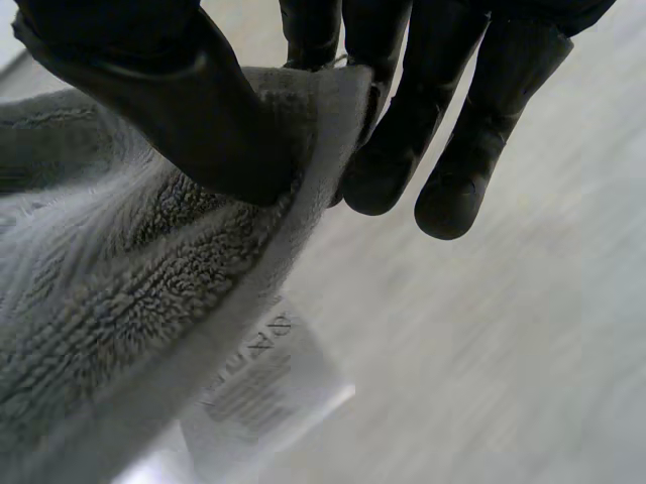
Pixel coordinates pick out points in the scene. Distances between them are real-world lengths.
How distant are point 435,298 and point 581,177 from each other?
24.3cm

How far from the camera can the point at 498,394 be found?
18.16 inches

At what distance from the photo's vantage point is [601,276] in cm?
47.0

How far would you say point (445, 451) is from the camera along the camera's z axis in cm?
45.8

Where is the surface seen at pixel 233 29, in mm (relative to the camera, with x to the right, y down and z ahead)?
(-145, -355, 669)

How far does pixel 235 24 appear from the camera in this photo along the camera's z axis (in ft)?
2.20

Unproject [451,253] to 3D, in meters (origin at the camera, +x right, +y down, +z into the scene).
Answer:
(0.170, 0.019, 0.511)

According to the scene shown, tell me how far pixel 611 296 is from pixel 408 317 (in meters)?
0.24

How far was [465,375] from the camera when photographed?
1.551 ft

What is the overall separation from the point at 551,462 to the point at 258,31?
0.73m

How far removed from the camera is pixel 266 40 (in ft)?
2.13

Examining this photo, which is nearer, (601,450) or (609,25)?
(601,450)

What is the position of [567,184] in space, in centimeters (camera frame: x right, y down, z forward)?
(31.8, -7.0, 50.4)

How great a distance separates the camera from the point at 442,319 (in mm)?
494

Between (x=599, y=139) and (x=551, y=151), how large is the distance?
6.0 centimetres

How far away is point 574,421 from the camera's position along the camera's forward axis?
17.31 inches

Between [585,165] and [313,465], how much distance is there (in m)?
0.51

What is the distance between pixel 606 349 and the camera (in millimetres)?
451

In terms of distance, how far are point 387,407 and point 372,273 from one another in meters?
0.17
